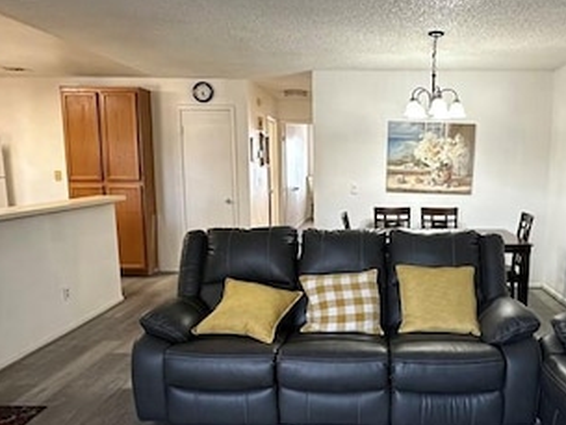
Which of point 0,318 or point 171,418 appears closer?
point 171,418

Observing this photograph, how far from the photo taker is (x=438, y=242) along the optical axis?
3008 mm

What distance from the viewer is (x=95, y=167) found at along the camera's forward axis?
6.25 m

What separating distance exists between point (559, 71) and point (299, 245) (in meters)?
3.79

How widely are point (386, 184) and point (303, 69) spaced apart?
5.23 ft

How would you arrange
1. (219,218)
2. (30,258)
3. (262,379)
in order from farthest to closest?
(219,218), (30,258), (262,379)

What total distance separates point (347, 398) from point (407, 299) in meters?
0.68

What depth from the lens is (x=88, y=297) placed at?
4.78 metres

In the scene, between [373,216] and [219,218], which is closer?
[373,216]

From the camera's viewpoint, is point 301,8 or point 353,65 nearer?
point 301,8

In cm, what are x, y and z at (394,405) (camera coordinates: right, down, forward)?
(60, 102, 246)

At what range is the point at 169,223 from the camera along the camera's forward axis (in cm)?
676

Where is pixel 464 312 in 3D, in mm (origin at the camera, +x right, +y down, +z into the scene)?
(1071, 583, 2658)

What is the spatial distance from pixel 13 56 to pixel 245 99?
242 cm

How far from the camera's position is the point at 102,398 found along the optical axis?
3178 millimetres

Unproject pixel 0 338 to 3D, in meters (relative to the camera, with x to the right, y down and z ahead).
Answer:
(-1.90, 0.89, 3.74)

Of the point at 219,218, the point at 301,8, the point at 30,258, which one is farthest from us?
the point at 219,218

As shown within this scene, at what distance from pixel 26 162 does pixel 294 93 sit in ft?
13.0

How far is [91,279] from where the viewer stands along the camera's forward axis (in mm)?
4850

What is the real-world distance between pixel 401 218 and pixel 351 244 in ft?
6.68

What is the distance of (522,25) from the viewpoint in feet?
11.0

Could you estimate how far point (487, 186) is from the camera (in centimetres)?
531

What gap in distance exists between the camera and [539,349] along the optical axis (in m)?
2.35
